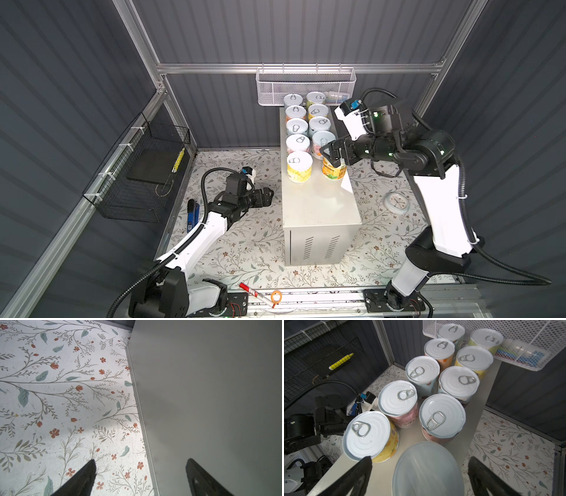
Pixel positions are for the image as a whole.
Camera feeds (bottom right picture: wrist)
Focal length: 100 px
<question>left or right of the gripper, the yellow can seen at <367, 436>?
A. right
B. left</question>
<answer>B</answer>
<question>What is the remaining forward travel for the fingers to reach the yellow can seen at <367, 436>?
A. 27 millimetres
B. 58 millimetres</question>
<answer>B</answer>
